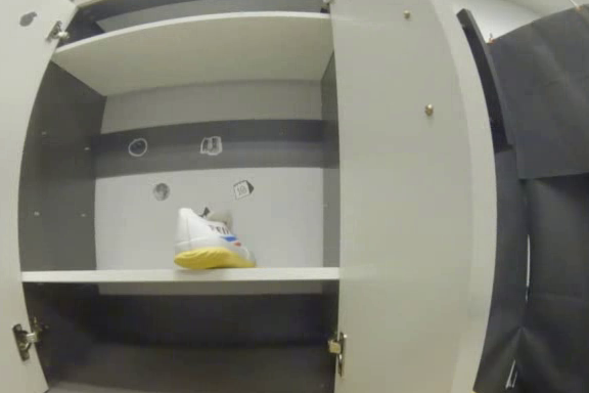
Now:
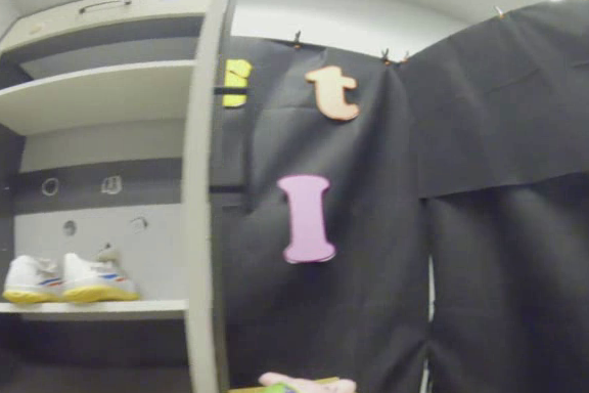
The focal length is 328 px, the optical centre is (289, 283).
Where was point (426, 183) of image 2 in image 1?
[525, 164]
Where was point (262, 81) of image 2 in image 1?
hidden
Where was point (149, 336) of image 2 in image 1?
[244, 313]
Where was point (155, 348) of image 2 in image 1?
[251, 327]
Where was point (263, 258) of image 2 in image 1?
hidden
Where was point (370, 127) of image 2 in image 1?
hidden
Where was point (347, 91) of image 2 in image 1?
hidden
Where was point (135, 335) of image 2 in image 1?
[237, 311]
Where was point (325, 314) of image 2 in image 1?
hidden
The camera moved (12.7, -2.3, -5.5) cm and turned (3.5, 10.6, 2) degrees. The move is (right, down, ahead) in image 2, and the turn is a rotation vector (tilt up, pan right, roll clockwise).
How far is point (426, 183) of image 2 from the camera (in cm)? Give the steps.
Match in image 1: (525, 164)
Lens distortion: too large to triangulate
Estimated depth ≈ 103.1 cm
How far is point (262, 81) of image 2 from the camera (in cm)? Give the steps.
Match in image 1: hidden, so can't triangulate
Estimated depth ≈ 98.0 cm
